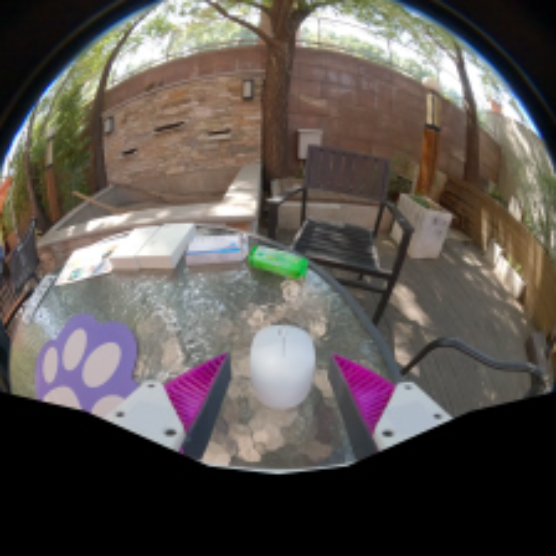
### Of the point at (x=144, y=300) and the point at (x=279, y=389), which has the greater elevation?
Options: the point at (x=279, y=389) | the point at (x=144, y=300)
the point at (x=279, y=389)

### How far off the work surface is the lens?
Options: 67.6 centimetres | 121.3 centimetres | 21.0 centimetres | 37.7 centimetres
21.0 centimetres

